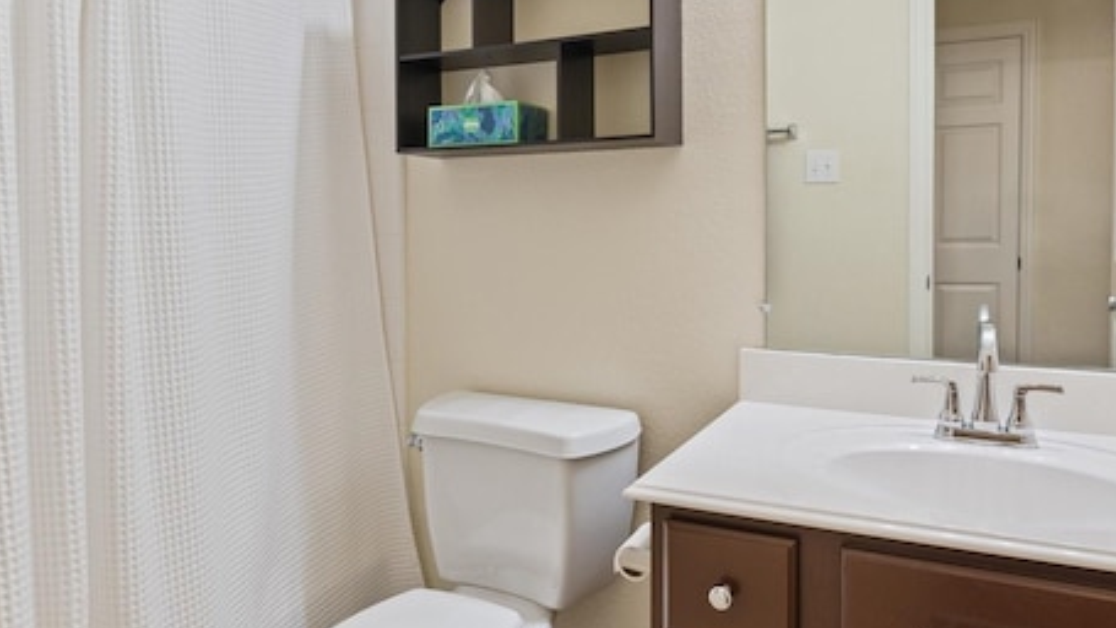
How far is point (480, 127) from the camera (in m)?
1.622
